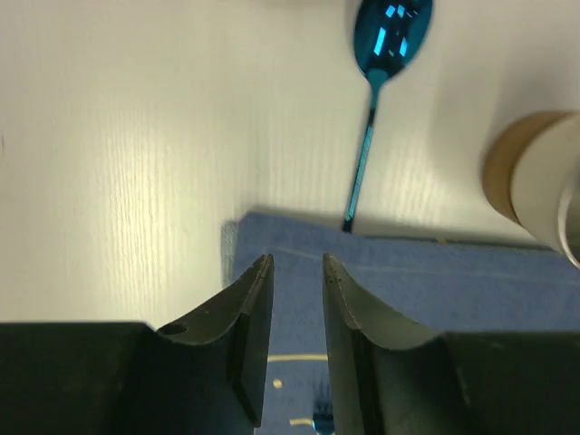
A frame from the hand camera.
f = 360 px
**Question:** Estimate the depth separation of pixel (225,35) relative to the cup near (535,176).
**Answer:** About 2.8 centimeters.

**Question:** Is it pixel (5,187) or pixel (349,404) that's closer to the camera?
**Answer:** Pixel (349,404).

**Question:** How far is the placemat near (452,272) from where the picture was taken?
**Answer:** About 23.7 centimeters.

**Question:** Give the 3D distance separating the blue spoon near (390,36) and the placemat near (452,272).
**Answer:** About 15.3 centimeters.

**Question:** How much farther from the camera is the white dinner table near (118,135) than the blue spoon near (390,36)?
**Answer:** About 3.0 centimeters.

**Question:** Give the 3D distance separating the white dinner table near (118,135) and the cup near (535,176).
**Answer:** About 23.0 centimeters.

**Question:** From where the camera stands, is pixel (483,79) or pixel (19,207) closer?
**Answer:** Pixel (483,79).

